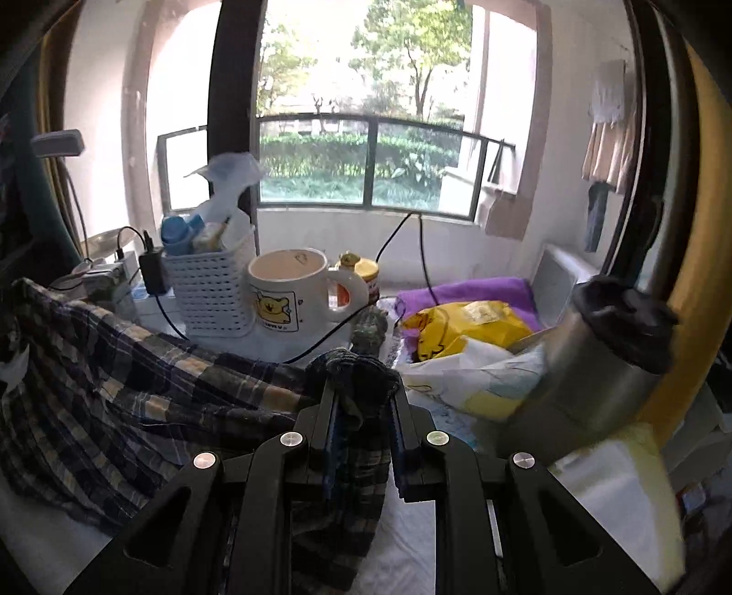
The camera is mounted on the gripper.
Operator: From the camera's view, a person staring at the mug at 288,282 hears 'look at the yellow tissue pack at 446,325'. Which way do they turn, right or left?
Robot: right
Operator: Suppose a gust pushed the mug at 288,282 leftward in the camera's view. Would that bring it nearer to the yellow tissue pack at 446,325 side to side?
Robot: no
